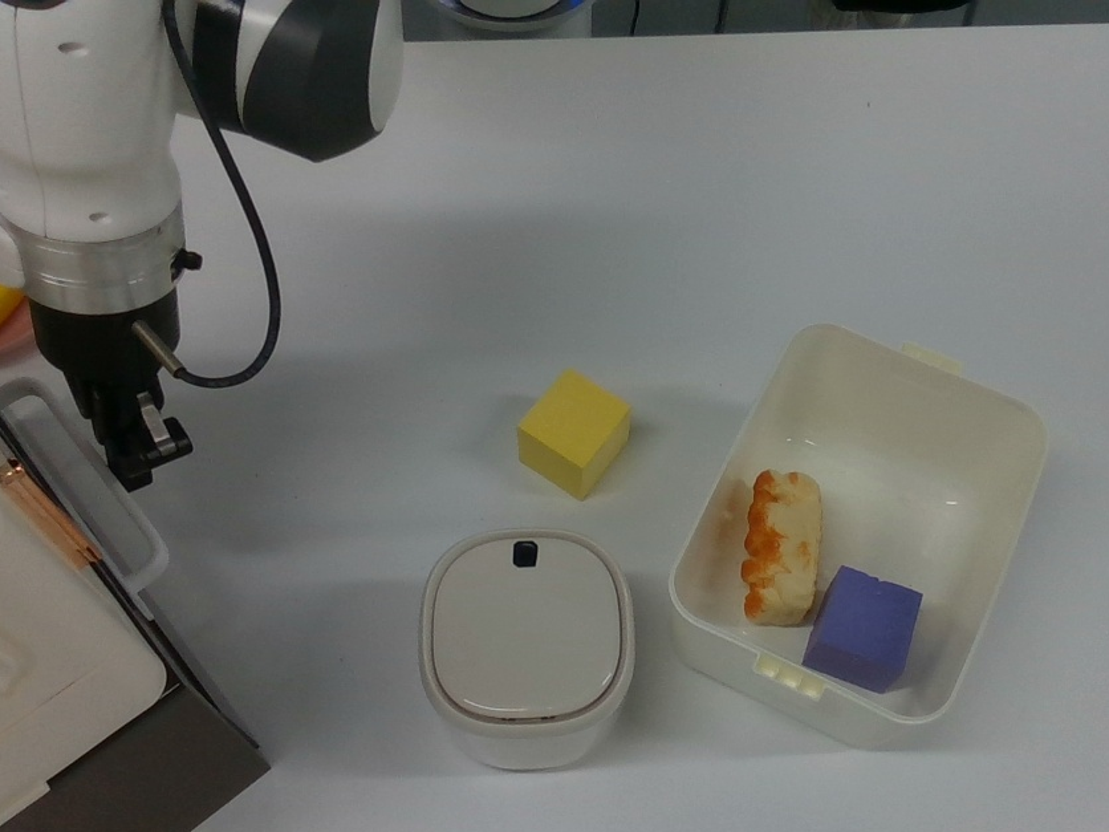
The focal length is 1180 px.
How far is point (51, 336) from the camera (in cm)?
61.7
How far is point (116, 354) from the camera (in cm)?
62.4
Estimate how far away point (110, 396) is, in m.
0.67
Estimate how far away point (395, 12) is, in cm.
59.2
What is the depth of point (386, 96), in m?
0.60
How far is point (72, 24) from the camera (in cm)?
48.1
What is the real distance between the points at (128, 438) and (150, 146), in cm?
23.2
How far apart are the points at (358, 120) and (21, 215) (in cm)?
16.4
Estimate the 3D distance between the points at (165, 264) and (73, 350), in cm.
7.3
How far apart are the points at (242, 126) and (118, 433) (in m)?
0.20
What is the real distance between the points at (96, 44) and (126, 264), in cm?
11.7
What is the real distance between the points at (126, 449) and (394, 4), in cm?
30.8
